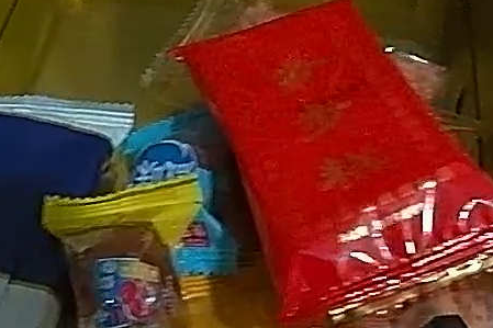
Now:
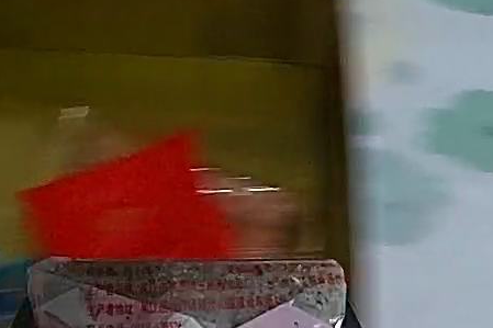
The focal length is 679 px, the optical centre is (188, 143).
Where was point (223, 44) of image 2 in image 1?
out of view
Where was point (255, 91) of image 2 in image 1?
out of view
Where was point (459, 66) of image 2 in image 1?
out of view
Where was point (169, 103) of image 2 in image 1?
out of view
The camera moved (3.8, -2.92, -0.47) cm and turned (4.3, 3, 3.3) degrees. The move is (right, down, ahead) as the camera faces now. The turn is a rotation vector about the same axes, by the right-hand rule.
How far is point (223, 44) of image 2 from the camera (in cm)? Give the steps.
Match in image 1: out of view, so can't triangulate
Estimated depth ≈ 26.9 cm
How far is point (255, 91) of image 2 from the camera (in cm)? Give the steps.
Match in image 1: out of view, so can't triangulate
Estimated depth ≈ 27.0 cm
